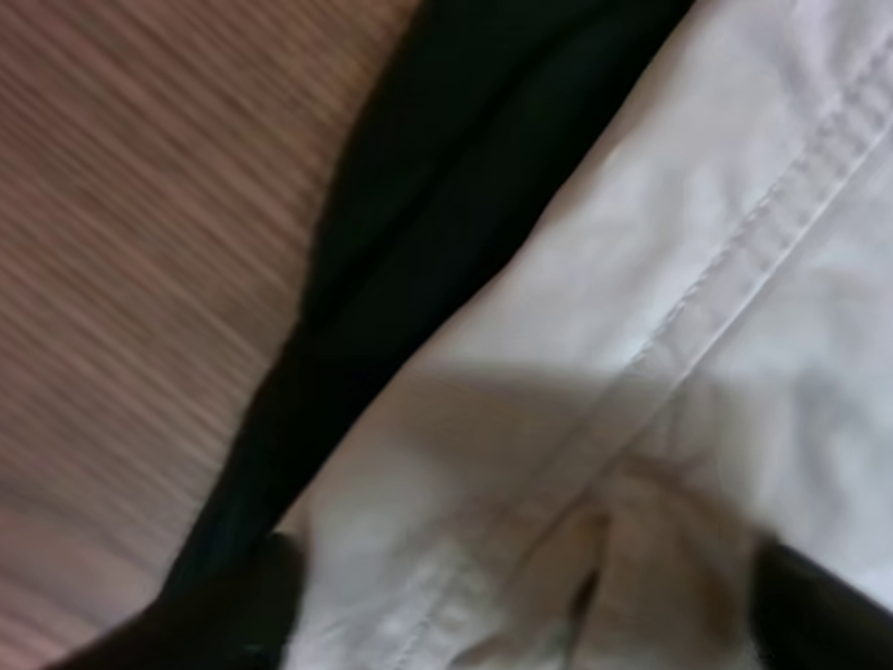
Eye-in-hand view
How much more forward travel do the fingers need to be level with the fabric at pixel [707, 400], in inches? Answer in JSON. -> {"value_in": 0.6}
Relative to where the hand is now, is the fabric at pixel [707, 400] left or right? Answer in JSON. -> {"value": "right"}
